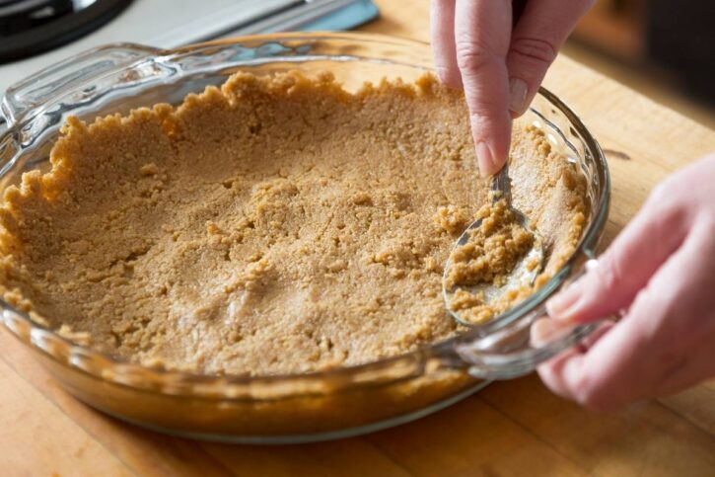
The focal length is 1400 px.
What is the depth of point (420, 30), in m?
0.766
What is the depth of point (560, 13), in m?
0.599
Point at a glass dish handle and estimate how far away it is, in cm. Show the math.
Position in the image: (519, 343)
Endpoints: (469, 370), (613, 317)
Span in pixels = sqrt((613 - 469)^2 + (370 - 317)^2) = 153 px
Actual span ≈ 5.5 cm
Distance = focal length * actual span / span in pixels = 1400 * 5.5 / 153 = 50.3 cm
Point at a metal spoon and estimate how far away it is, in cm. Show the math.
Position in the image: (519, 269)
Endpoints: (471, 324), (507, 164)
Span in pixels = sqrt((507 - 471)^2 + (324 - 164)^2) = 164 px
Actual span ≈ 6.8 cm
Distance = focal length * actual span / span in pixels = 1400 * 6.8 / 164 = 58.0 cm
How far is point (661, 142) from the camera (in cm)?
67.9
